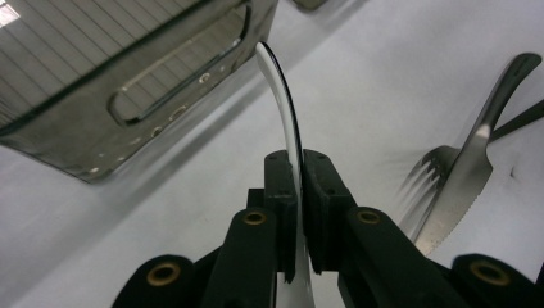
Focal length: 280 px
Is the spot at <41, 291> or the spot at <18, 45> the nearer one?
the spot at <41, 291>
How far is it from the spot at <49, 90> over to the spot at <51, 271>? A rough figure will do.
100 millimetres
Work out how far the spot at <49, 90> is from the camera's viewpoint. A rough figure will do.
161 millimetres
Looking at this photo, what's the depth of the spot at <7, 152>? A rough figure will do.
149 millimetres
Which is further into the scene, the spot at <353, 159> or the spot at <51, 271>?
the spot at <353, 159>
